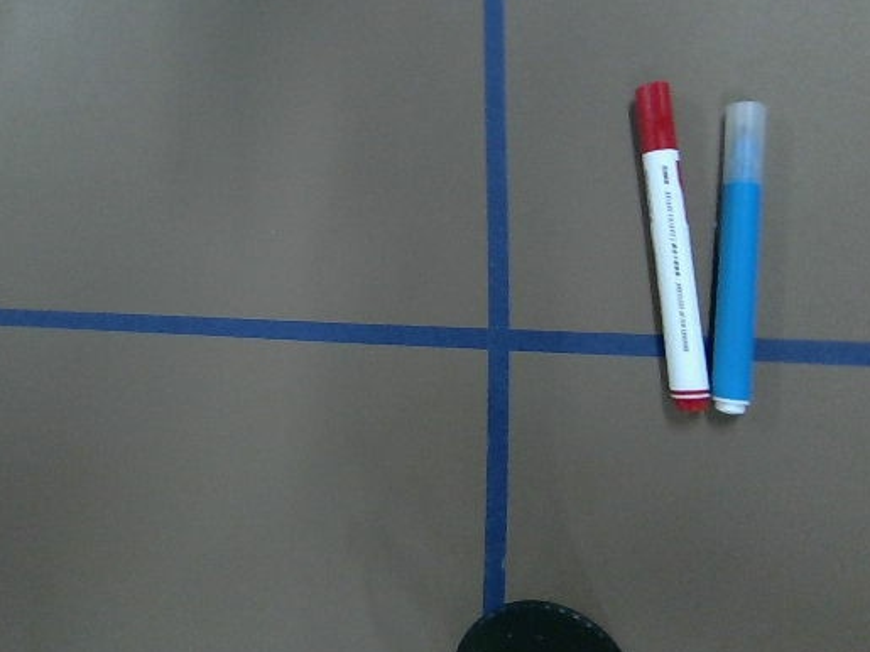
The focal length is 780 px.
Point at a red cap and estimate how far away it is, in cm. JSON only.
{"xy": [652, 97], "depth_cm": 35.0}
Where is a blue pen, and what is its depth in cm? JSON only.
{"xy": [745, 117], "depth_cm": 33.9}
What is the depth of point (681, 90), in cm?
35.8
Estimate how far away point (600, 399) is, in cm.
35.6
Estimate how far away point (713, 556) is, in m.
0.336
